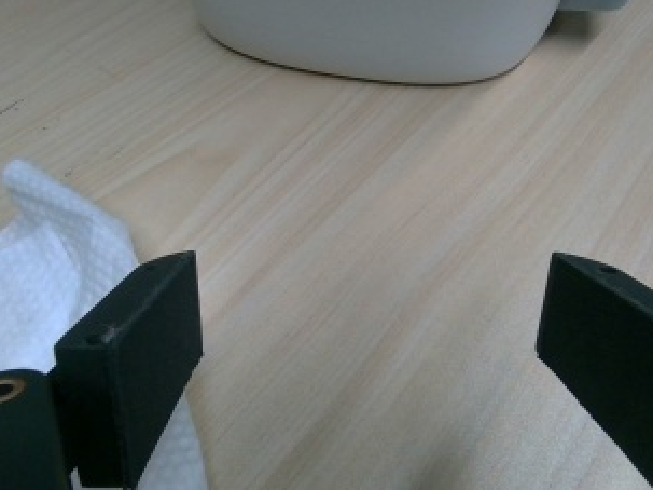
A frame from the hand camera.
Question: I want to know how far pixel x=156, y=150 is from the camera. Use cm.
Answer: roughly 19.8 cm

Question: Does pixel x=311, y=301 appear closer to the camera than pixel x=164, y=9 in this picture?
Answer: yes

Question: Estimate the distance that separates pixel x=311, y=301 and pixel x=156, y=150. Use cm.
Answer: roughly 9.8 cm

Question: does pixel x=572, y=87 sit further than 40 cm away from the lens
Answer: no

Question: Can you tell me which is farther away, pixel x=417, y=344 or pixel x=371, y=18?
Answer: pixel x=371, y=18

